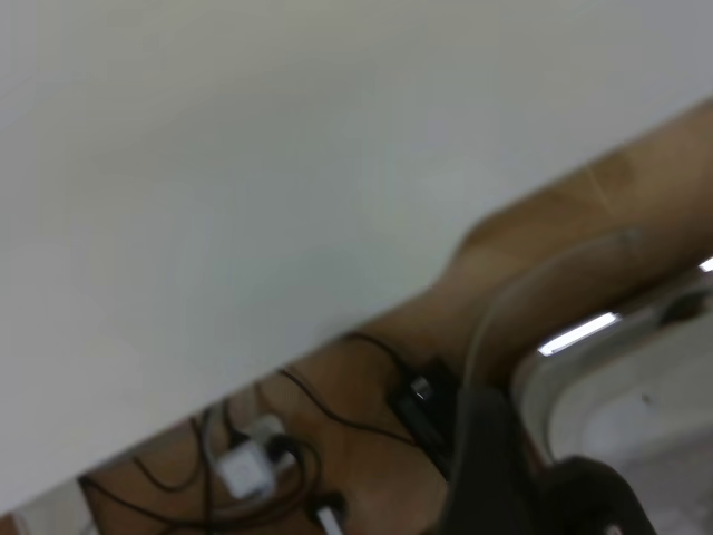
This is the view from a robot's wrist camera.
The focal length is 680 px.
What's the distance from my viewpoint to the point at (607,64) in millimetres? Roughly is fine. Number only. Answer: 454
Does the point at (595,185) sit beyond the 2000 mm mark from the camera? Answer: no
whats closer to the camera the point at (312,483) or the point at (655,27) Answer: point at (655,27)
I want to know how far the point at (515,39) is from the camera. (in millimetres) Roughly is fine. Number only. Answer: 457
